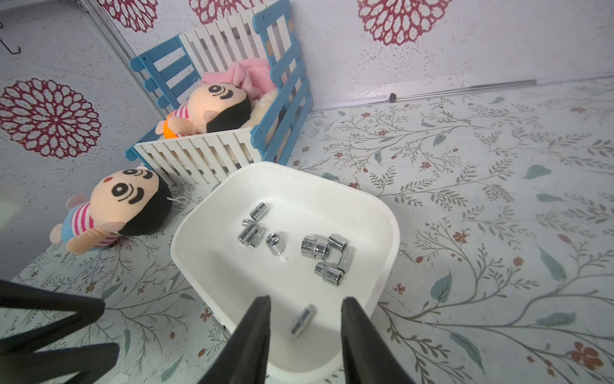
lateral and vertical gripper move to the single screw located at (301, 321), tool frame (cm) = left by 0.3, down by 12.7
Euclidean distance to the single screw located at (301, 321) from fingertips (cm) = 14.9
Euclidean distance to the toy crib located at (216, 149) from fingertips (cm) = 33.3
